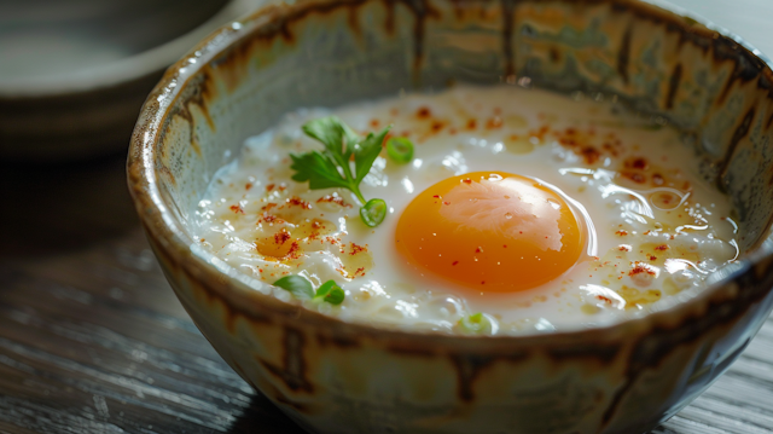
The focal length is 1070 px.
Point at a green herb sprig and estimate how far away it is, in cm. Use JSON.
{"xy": [341, 162], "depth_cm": 23.6}
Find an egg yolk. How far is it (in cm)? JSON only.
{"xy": [489, 232], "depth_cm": 21.9}
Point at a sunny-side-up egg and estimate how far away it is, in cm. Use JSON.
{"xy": [478, 217], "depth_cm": 22.2}
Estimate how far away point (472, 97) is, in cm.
26.7
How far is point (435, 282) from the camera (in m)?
0.217
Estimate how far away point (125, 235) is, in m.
0.271
